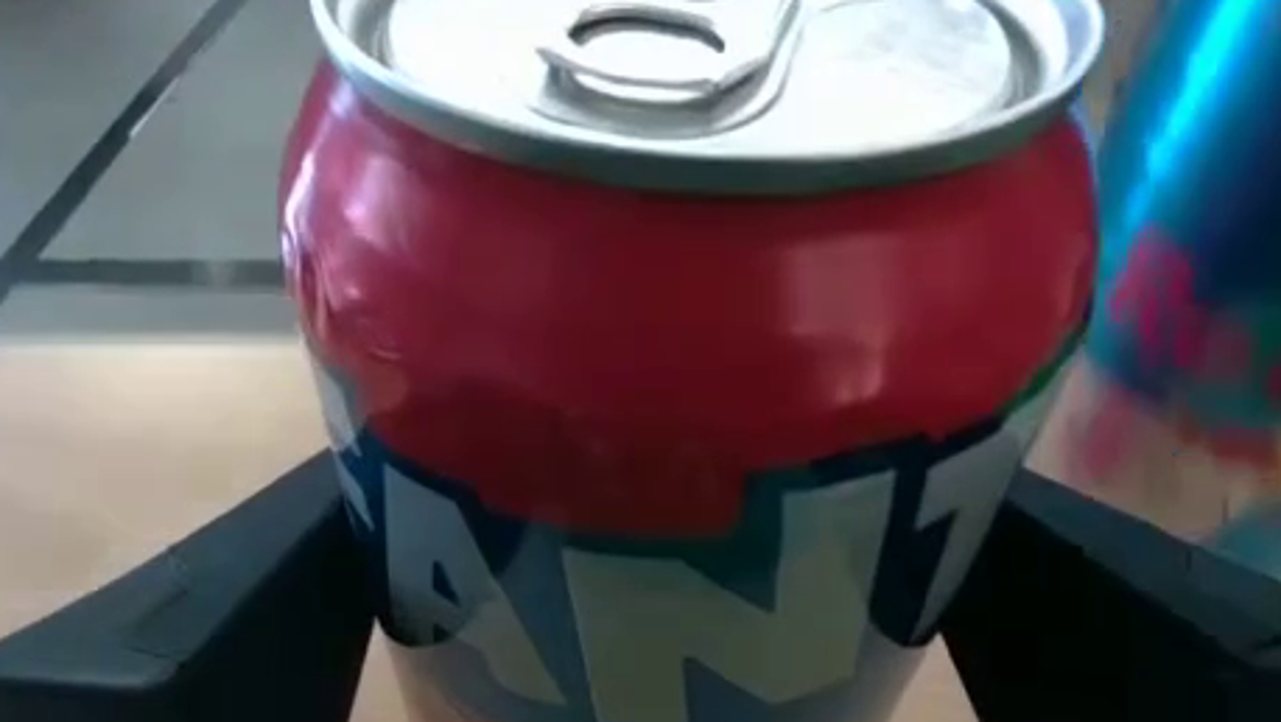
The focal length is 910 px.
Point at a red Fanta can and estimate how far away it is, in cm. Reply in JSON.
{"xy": [706, 275], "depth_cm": 5.7}
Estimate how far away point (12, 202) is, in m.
1.753
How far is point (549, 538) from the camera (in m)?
0.064
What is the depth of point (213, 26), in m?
2.323
